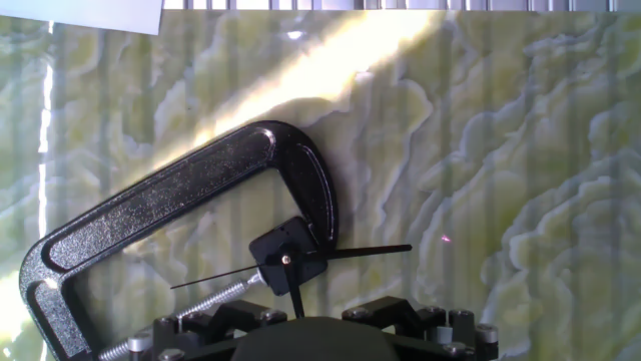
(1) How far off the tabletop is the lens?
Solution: About 42.8 cm.
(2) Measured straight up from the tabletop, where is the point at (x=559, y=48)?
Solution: About 0.0 cm.
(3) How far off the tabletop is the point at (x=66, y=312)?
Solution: About 2.2 cm.
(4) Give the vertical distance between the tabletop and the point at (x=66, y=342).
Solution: About 2.3 cm.
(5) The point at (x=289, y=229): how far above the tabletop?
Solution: About 2.5 cm.
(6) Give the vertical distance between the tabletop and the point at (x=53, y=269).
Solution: About 1.9 cm.
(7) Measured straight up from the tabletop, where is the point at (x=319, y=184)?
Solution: About 1.6 cm.
